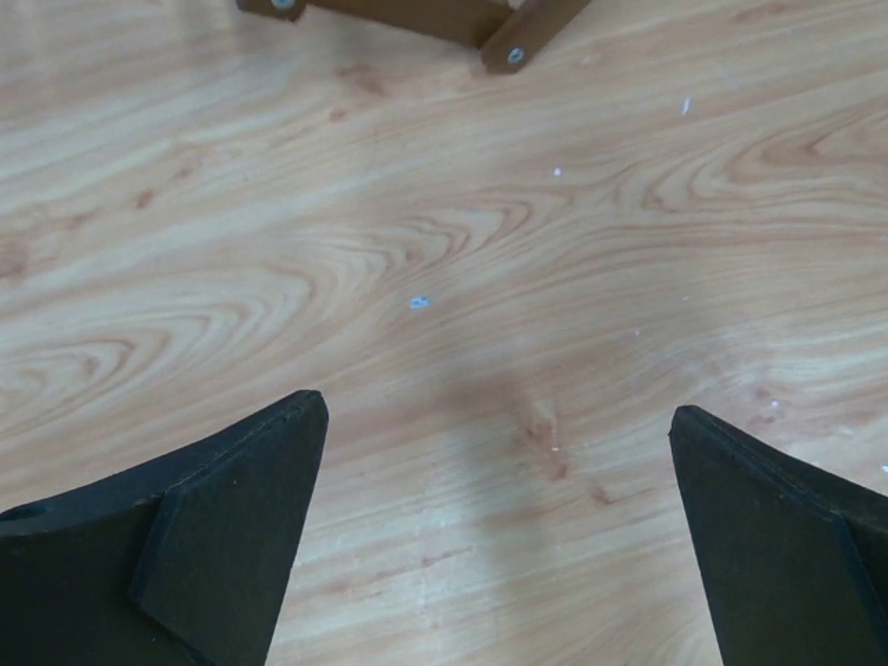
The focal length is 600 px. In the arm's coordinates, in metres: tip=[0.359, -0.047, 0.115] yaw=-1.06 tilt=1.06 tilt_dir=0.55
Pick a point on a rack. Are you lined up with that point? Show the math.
Rack: pixel (512, 35)
Going straight down, the gripper lands at: (516, 428)
Gap right in the image ≈ -0.003 m
Gap up in the image ≈ 0.160 m
Image right, in the arm's axes = (cos(yaw), sin(yaw)) = (cos(-1.06), sin(-1.06)) = (0.489, -0.872)
Image up, in the arm's axes = (-sin(yaw), cos(yaw)) = (0.872, 0.489)
Move = gap right × image right + gap up × image up = -0.003 × (0.489, -0.872) + 0.160 × (0.872, 0.489) = (0.138, 0.081) m
New position = tip + move = (0.359, -0.047) + (0.138, 0.081) = (0.497, 0.034) m
Distance to move = √(0.138² + 0.081²) = 0.160 m
Lined up (within 0.02 m)? 0.160 ≥ 0.02, so no
